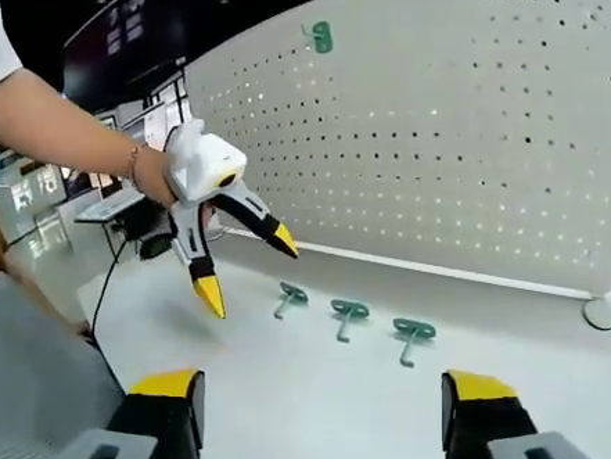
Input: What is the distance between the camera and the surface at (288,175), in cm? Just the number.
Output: 45.3
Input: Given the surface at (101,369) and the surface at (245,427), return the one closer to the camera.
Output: surface at (245,427)
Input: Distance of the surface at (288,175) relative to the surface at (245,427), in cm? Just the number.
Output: 35.6
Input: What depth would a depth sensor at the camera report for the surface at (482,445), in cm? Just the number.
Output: 4.8
